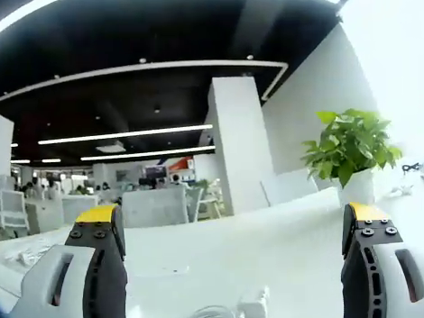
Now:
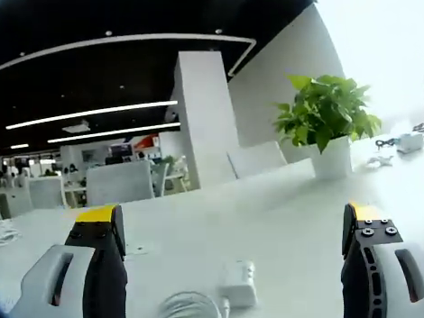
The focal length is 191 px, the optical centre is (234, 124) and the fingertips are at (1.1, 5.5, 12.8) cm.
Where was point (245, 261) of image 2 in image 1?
[263, 285]
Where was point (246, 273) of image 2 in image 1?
[261, 294]
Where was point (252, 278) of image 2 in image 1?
[264, 298]
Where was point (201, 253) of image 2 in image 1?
[227, 276]
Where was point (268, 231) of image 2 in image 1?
[288, 260]
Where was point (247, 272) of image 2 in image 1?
[262, 294]
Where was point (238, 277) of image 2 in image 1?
[253, 296]
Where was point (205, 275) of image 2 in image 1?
[229, 294]
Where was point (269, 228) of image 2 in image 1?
[289, 257]
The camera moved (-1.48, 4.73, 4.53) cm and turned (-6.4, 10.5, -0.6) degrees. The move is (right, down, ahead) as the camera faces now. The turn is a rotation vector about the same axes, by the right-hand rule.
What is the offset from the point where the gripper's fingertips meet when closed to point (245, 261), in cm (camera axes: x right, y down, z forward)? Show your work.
Same point in image 1: (263, 285)
Lens distortion: too large to triangulate
Depth by eye ≈ 17.4 cm
Right of the camera ≈ 1.3 cm
Down from the camera ≈ 15.6 cm
Offset = (right, down, depth) − fingertips = (1.3, 15.6, 17.4) − (1.1, 5.5, 12.8) = (0.2, 10.1, 4.6) cm
Is that point where the fingertips would close? no
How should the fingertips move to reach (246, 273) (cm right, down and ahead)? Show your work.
Same point in image 1: (261, 294)
Lens distortion: too large to triangulate
Depth by eye ≈ 15.0 cm
Right of the camera ≈ 1.3 cm
Down from the camera ≈ 15.3 cm
Offset = (right, down, depth) − fingertips = (1.3, 15.3, 15.0) − (1.1, 5.5, 12.8) = (0.2, 9.8, 2.2) cm
Is that point where the fingertips would close? no
